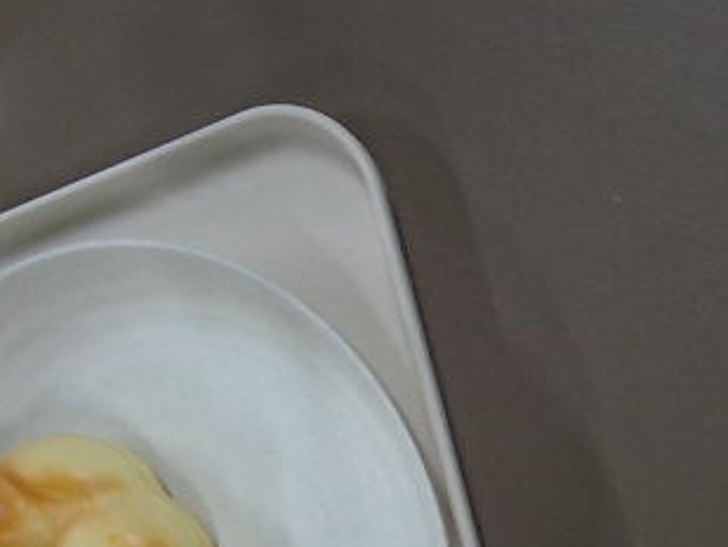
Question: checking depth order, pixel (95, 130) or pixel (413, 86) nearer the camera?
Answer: pixel (413, 86)

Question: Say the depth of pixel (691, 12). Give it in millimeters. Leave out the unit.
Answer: 273

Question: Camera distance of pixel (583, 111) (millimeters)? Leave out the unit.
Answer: 284

